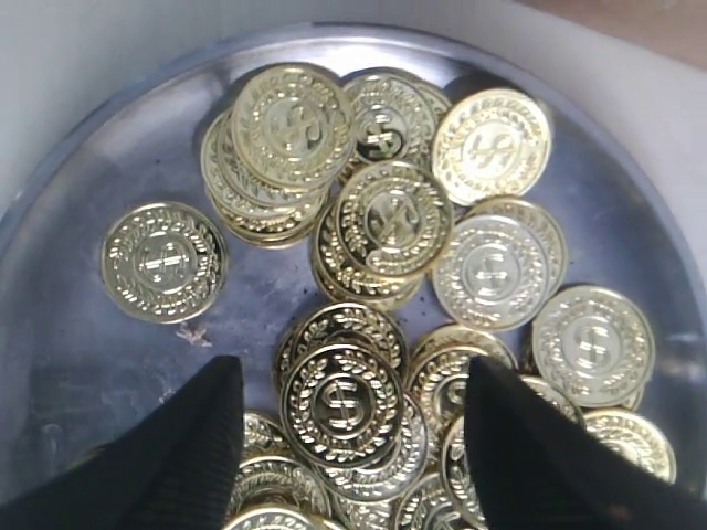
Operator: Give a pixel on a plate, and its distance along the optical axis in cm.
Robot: column 77, row 332, 15.2 cm
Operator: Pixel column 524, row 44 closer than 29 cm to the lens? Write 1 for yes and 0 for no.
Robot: 1
